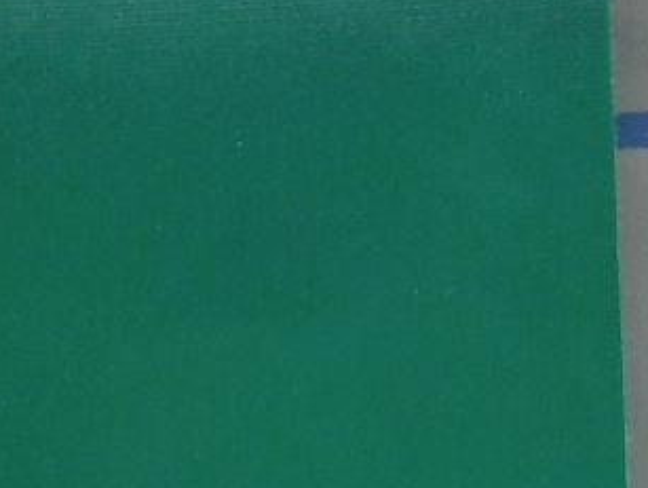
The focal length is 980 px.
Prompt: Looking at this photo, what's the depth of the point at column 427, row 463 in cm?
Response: roughly 19.6 cm

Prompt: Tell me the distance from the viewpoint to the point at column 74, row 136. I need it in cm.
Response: roughly 19.3 cm

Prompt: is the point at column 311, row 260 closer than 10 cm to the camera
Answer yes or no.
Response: no

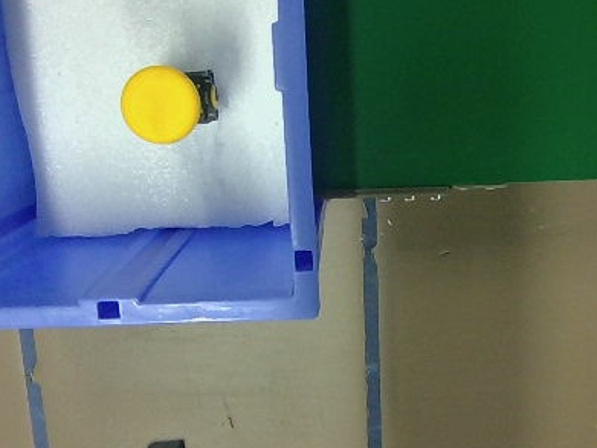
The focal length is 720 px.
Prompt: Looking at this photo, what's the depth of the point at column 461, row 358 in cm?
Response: roughly 49.7 cm

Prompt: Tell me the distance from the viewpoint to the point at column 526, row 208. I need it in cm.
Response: roughly 46.2 cm

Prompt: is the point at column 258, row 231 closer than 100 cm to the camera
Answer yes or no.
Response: yes

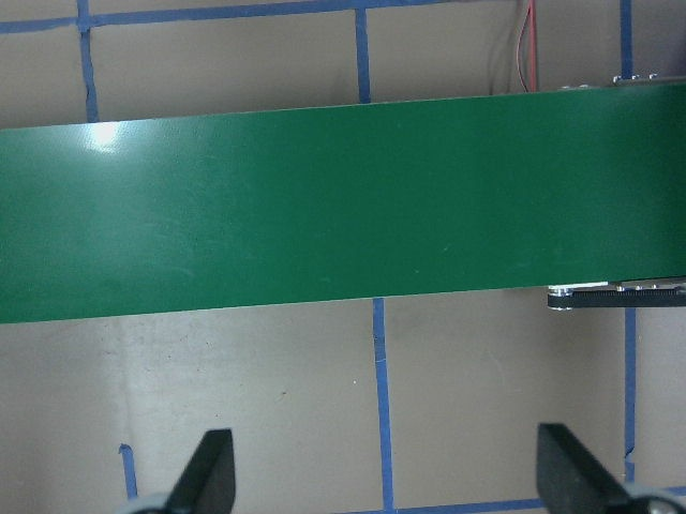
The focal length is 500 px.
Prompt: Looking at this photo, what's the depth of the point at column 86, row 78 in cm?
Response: roughly 43.5 cm

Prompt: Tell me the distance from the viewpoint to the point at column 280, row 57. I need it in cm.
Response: roughly 43.6 cm

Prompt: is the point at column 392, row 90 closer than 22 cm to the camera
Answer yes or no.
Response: no

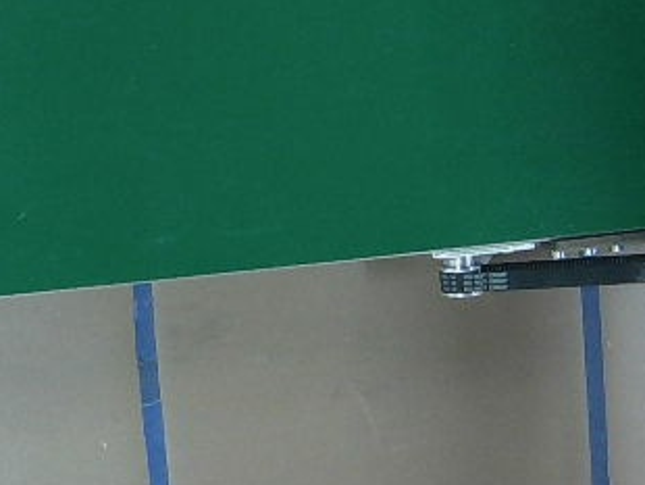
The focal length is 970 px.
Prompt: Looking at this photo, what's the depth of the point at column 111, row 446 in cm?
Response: roughly 49.4 cm

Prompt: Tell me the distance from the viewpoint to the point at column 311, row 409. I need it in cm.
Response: roughly 51.4 cm

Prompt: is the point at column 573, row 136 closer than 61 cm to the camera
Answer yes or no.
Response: yes

